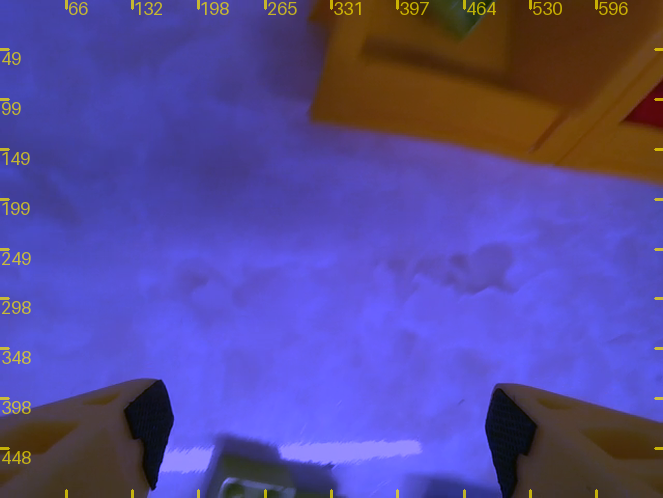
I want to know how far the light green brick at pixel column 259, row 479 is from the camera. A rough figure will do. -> 7 inches
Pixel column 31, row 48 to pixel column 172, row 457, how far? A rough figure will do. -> 7 inches
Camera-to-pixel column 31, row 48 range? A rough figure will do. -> 6 inches
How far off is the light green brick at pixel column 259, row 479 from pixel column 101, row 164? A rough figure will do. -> 6 inches
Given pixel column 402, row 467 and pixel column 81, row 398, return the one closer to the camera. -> pixel column 81, row 398
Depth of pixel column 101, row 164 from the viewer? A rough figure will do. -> 6 inches
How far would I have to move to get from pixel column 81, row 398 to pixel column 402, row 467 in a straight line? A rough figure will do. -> 7 inches
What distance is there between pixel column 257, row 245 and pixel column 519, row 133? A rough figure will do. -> 5 inches
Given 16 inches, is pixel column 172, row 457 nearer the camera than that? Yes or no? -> yes
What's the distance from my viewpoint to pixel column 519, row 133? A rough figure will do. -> 7 inches
